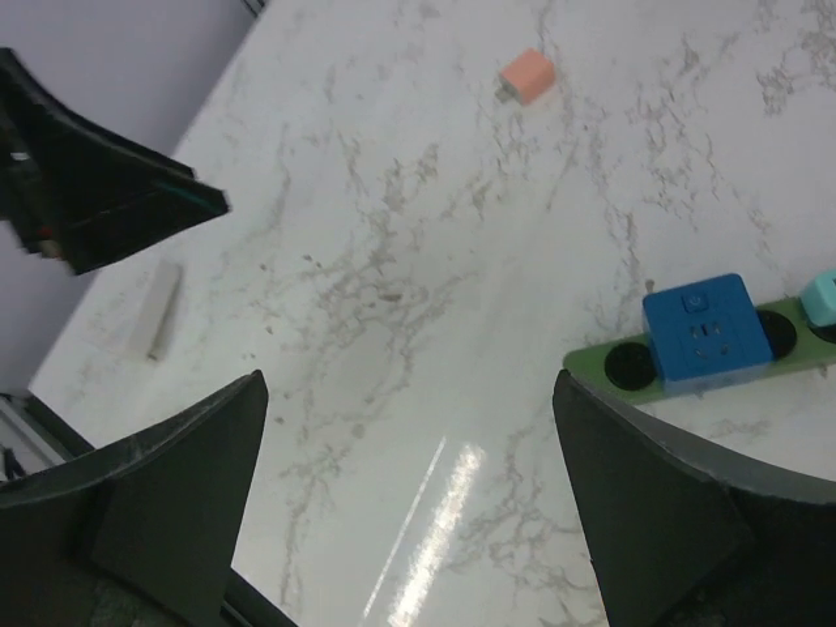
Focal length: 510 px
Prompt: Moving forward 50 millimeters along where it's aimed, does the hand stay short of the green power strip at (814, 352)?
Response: Yes.

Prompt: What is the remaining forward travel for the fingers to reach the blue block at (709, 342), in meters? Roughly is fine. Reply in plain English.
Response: Counting only the direction the gripper points, the blue block at (709, 342) is ahead of the jaw tips by 0.10 meters.

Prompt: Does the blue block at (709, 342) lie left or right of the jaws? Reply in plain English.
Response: Relative to the gripper, the blue block at (709, 342) is on the right.

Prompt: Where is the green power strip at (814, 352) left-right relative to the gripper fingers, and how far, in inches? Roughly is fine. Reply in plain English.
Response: The lateral shift required before the jaws line up with the green power strip at (814, 352) is 11 inches right.

